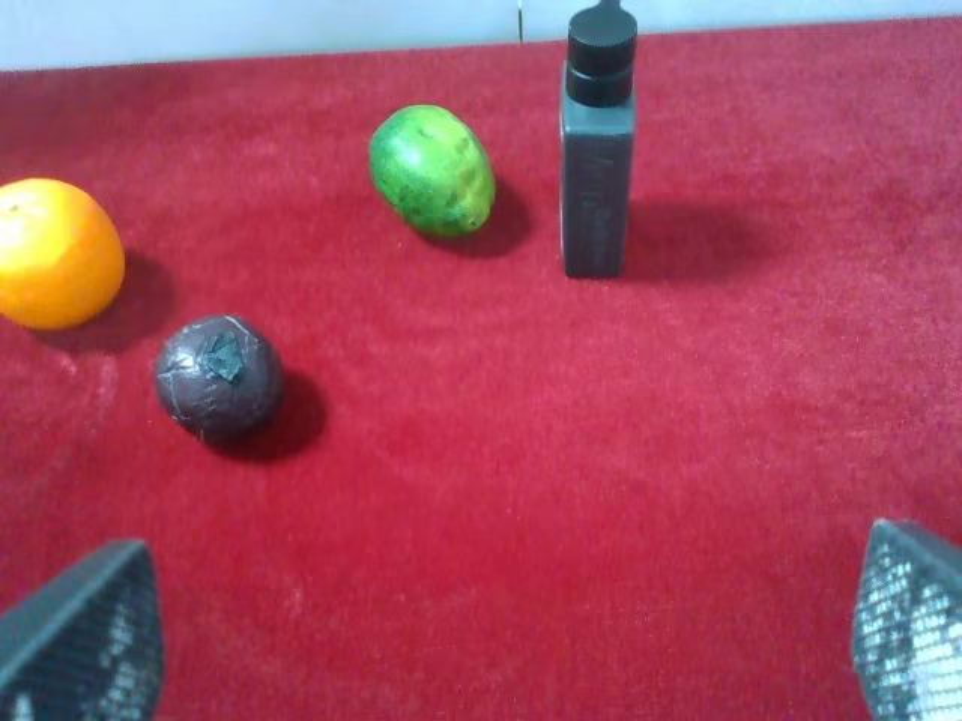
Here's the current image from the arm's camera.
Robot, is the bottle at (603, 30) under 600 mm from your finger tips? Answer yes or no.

yes

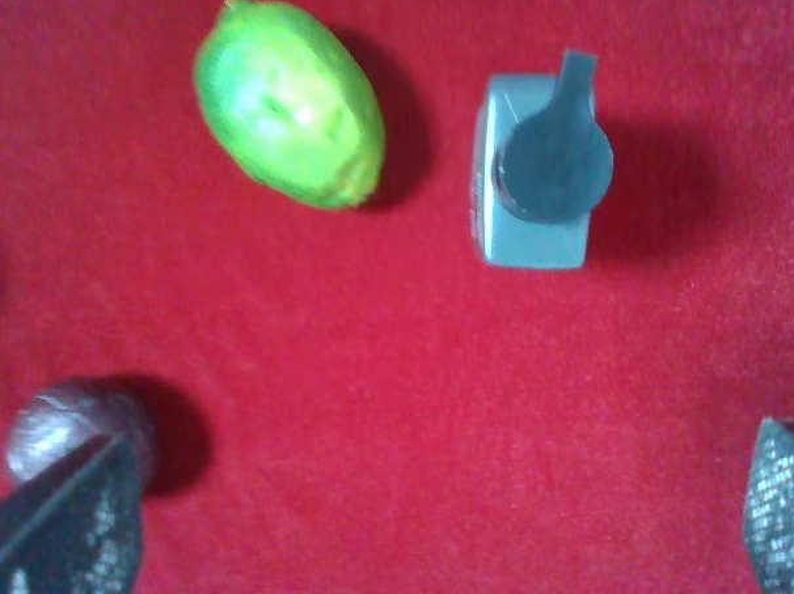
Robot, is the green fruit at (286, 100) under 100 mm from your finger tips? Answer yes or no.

no

